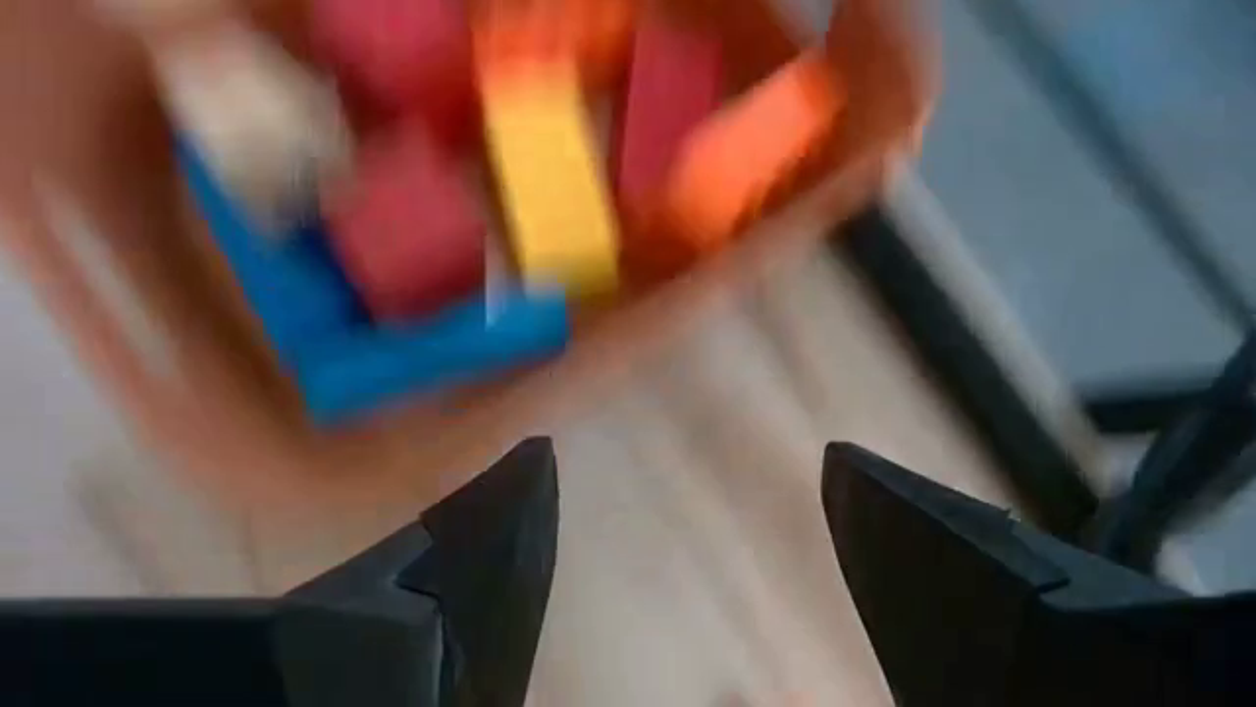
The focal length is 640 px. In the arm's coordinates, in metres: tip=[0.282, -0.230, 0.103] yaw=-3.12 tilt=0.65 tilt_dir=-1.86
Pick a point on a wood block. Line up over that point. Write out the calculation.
Wood block: pixel (256, 108)
Spot straight below the gripper: (596, 491)
Gap right in the image ~ -0.099 m
Gap up in the image ~ 0.093 m
Image right, in the arm's axes = (cos(yaw), sin(yaw)) = (cos(-3.12), sin(-3.12)) = (-1.000, -0.022)
Image up, in the arm's axes = (-sin(yaw), cos(yaw)) = (0.022, -1.000)
Move = gap right * image right + gap up * image up = -0.099 * (-1.000, -0.022) + 0.093 * (0.022, -1.000) = (0.101, -0.091) m
New position = tip + move = (0.282, -0.230) + (0.101, -0.091) = (0.383, -0.321) m
Length of the move = sqrt(0.101**2 + (-0.091)**2) = 0.136 m
Lined up already (within 0.02 m)? 0.136 >= 0.02, so no
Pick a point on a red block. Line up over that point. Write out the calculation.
Red block: pixel (403, 215)
Spot straight below the gripper: (596, 491)
Gap right in the image ~ -0.058 m
Gap up in the image ~ 0.062 m
Image right, in the arm's axes = (cos(yaw), sin(yaw)) = (cos(-3.12), sin(-3.12)) = (-1.000, -0.022)
Image up, in the arm's axes = (-sin(yaw), cos(yaw)) = (0.022, -1.000)
Move = gap right * image right + gap up * image up = -0.058 * (-1.000, -0.022) + 0.062 * (0.022, -1.000) = (0.059, -0.061) m
New position = tip + move = (0.282, -0.230) + (0.059, -0.061) = (0.341, -0.291) m
Length of the move = sqrt(0.059**2 + (-0.061)**2) = 0.085 m
Lined up already (within 0.02 m)? 0.085 >= 0.02, so no
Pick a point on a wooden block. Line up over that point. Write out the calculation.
Wooden block: pixel (552, 183)
Spot straight below the gripper: (596, 491)
Gap right in the image ~ -0.021 m
Gap up in the image ~ 0.082 m
Image right, in the arm's axes = (cos(yaw), sin(yaw)) = (cos(-3.12), sin(-3.12)) = (-1.000, -0.022)
Image up, in the arm's axes = (-sin(yaw), cos(yaw)) = (0.022, -1.000)
Move = gap right * image right + gap up * image up = -0.021 * (-1.000, -0.022) + 0.082 * (0.022, -1.000) = (0.023, -0.082) m
New position = tip + move = (0.282, -0.230) + (0.023, -0.082) = (0.305, -0.312) m
Length of the move = sqrt(0.023**2 + (-0.082)**2) = 0.085 m
Lined up already (within 0.02 m)? 0.085 >= 0.02, so no
